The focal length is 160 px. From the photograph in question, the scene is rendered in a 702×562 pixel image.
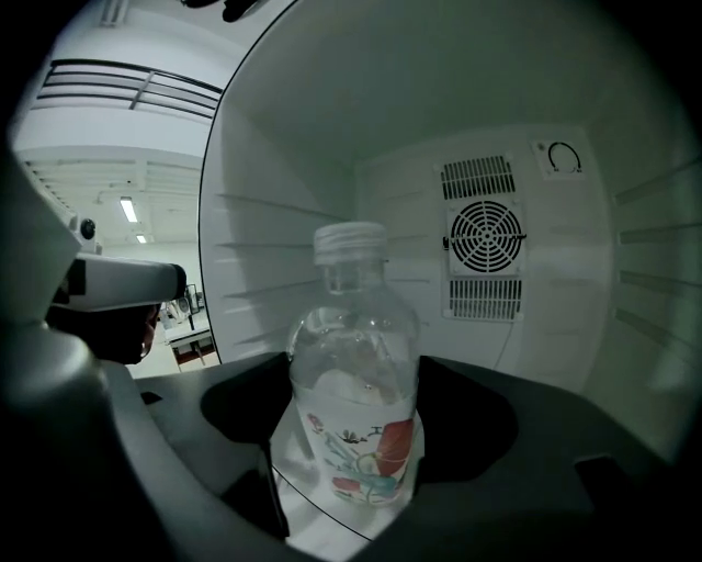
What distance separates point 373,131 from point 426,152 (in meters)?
0.075

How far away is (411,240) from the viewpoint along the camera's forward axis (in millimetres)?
211

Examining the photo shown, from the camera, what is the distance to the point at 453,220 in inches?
6.99

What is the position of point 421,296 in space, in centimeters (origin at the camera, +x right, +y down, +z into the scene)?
(9.5, 2.9, 21.3)

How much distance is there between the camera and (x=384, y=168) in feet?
0.707

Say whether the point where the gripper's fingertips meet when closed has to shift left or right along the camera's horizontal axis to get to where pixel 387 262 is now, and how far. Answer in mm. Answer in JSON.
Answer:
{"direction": "right", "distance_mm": 59}

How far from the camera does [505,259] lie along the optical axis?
14.7cm

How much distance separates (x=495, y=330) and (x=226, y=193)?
31.7 centimetres

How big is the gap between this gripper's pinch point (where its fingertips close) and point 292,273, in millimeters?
93

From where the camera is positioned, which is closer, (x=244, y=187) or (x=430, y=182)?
(x=244, y=187)

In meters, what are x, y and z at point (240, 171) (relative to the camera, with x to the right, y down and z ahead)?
(-0.095, -0.089, 0.114)

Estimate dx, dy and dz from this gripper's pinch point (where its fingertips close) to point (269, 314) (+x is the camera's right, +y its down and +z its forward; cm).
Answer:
(-6.8, -1.7, 3.5)

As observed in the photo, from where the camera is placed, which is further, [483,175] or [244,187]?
[483,175]

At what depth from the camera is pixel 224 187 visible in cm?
10.6

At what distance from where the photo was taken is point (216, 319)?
0.107 m

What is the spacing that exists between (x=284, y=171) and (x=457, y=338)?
28.7cm

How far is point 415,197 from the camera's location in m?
0.200

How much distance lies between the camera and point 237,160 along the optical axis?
0.110 m

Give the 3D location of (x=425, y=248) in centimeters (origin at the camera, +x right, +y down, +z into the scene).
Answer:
(9.5, -3.5, 20.3)

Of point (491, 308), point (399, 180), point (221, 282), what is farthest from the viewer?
point (399, 180)

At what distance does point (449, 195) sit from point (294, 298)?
0.215 meters

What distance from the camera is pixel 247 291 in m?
0.126

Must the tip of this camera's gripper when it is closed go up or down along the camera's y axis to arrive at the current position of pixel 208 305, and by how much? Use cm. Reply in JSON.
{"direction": "up", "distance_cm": 3.0}

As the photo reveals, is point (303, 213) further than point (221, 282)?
Yes

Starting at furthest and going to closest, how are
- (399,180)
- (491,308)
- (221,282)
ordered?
(399,180) > (491,308) > (221,282)

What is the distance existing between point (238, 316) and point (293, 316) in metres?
0.054

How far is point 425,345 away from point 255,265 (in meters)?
0.235
